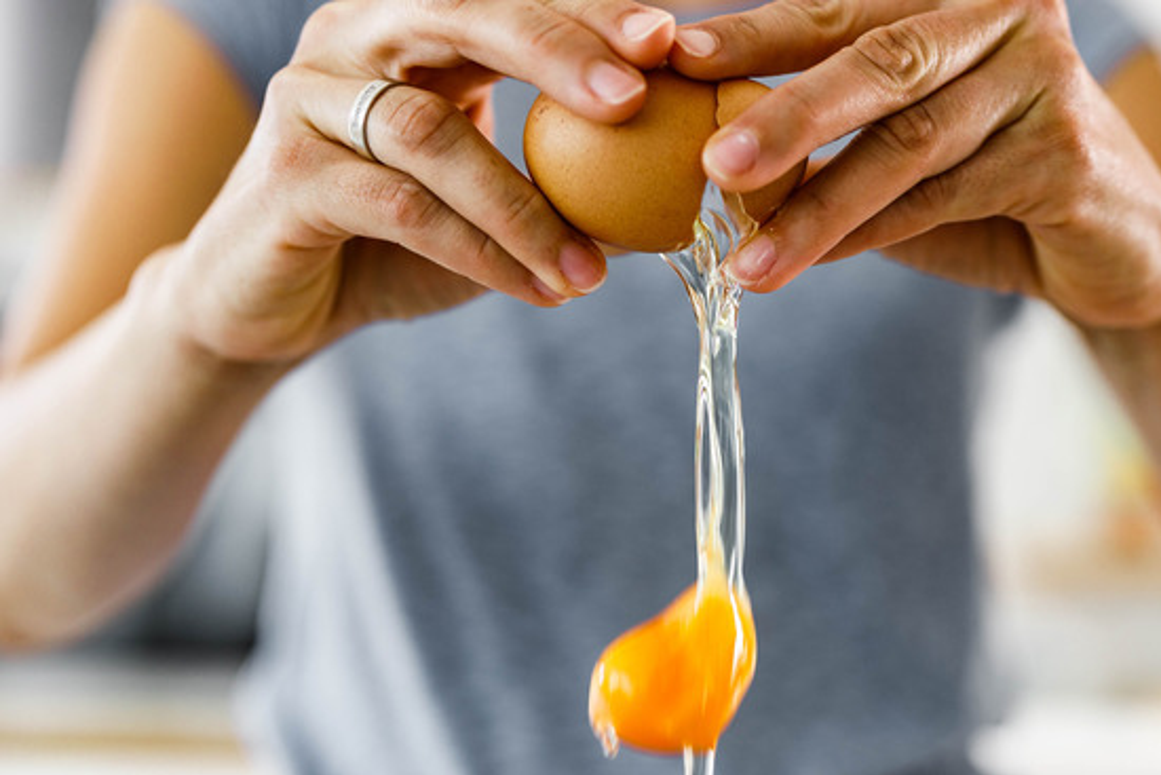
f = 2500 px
how far apart the orange egg yolk at (676, 674) and the raw egg at (642, 163)
(Unit: centimeters) Tell me briefly.
Answer:
11.5 centimetres or so.
how far apart the spot at (387, 509) and the spot at (229, 41)
(Unit: centimeters) Tell me briefly.
Answer:
15.8 centimetres or so.
how far apart the spot at (697, 254) and the spot at (416, 666)
(Unit: centimeters) Tell me briefly.
Answer:
32.6 centimetres or so.
Can you tell me which is farther away, the spot at (387, 509) or the raw egg at (642, 163)? Tell me briefly.
Answer:
The spot at (387, 509) is farther.
